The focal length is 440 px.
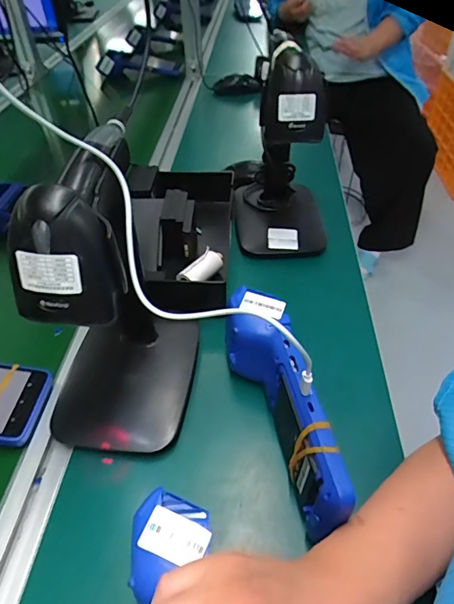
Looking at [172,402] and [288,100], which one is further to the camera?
[288,100]

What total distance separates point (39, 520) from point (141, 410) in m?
0.118

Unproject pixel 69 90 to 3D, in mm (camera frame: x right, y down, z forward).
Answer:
(-482, -650, 1354)

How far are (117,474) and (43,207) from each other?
241mm

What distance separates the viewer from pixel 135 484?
1.259ft

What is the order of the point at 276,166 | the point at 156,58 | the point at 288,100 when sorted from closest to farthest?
the point at 288,100, the point at 276,166, the point at 156,58

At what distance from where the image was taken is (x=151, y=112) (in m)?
1.426

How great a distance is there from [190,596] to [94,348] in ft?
0.867

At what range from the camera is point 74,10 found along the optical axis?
1.772 meters

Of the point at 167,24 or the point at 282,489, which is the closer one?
the point at 282,489

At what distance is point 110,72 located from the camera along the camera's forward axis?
1.170 meters

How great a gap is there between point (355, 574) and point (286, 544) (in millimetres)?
101

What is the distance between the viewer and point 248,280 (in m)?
0.589

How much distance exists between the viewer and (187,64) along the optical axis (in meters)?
1.164

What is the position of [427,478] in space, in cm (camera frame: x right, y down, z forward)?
(15.0, 13.2, 33.0)

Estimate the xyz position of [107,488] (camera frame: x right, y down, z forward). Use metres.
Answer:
(-0.103, 0.160, 0.380)

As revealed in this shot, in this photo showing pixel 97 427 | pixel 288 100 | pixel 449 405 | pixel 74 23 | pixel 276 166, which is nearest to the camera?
pixel 449 405

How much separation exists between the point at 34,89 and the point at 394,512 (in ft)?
4.432

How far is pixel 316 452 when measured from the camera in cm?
31.2

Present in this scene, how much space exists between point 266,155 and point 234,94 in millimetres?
556

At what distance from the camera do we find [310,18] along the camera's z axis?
159.4 cm

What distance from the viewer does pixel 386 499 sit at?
309mm
